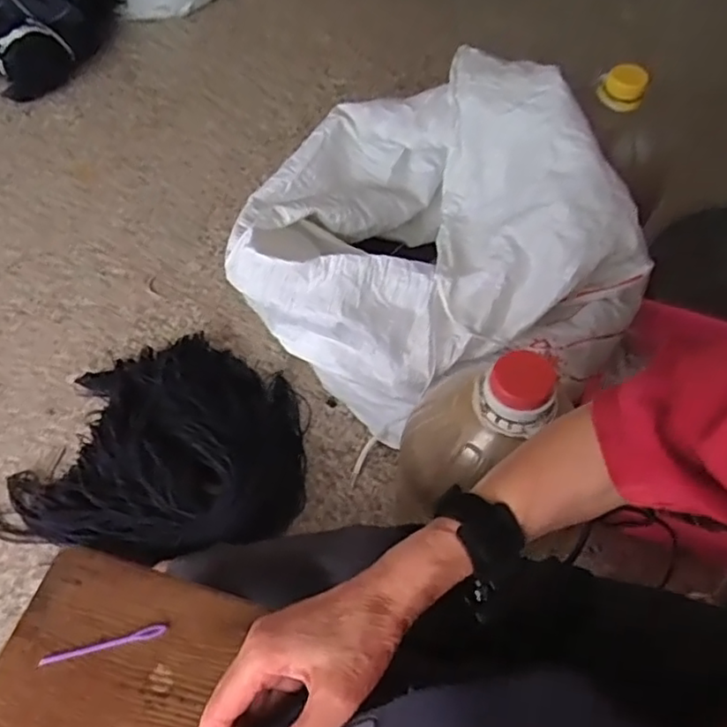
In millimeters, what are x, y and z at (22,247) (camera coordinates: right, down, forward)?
(-643, -219, 1220)

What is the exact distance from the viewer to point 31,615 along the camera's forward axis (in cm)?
44.7

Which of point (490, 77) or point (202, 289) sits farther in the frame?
point (202, 289)

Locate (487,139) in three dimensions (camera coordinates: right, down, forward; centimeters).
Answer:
(17.7, -32.0, 91.9)

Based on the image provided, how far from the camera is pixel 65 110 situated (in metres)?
1.43

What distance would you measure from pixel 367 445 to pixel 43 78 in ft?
3.70

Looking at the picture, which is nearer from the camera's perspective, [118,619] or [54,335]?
[118,619]

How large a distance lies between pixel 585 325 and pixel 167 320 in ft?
2.30

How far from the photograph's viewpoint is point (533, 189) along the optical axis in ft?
2.91

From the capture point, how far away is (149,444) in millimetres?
936

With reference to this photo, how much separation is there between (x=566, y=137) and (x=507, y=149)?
84 mm

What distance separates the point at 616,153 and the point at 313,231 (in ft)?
1.58

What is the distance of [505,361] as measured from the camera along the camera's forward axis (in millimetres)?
590

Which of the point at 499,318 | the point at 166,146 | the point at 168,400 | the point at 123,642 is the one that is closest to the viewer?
the point at 123,642

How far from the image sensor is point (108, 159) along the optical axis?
1355 mm

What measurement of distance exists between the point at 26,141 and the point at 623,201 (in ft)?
3.95

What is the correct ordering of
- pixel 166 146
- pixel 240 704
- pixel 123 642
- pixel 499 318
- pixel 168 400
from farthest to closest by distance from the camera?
pixel 166 146 → pixel 168 400 → pixel 499 318 → pixel 123 642 → pixel 240 704

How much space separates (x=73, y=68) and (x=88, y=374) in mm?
855

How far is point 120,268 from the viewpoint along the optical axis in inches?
47.16

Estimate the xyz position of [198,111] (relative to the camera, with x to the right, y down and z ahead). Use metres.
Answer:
(-0.373, -0.571, 1.467)

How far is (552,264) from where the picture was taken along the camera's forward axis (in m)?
0.84

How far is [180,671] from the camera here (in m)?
0.43

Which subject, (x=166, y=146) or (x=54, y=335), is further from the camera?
(x=166, y=146)
